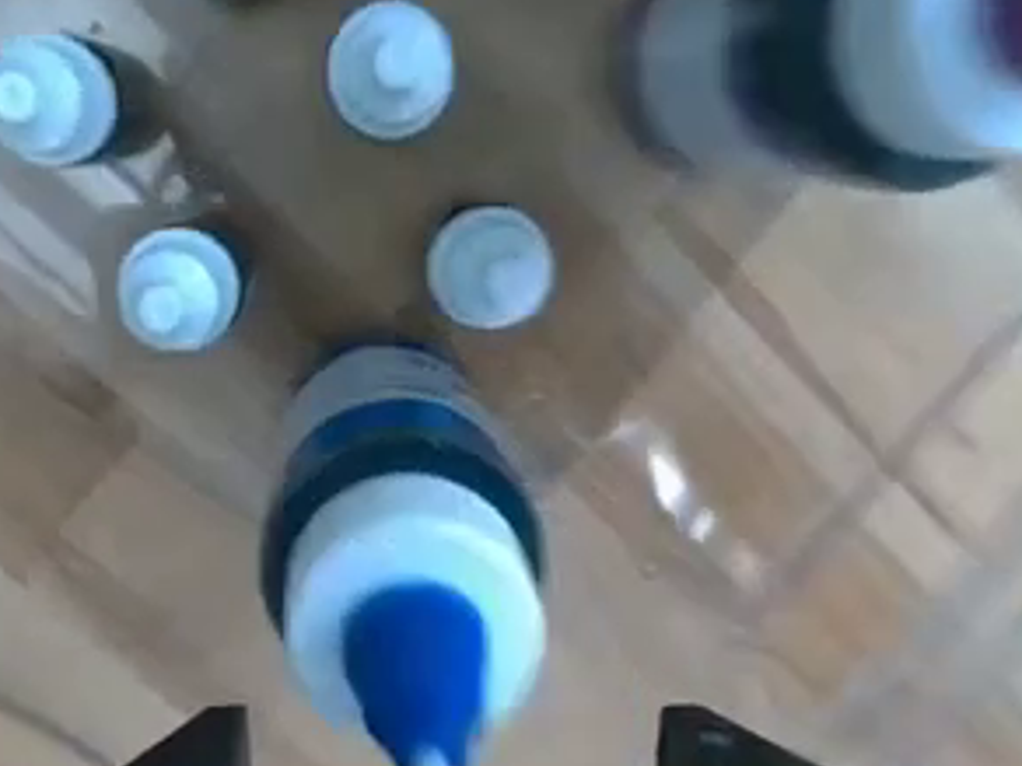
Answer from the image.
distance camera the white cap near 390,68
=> 15.0 cm
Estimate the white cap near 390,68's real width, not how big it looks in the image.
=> 1.7 cm
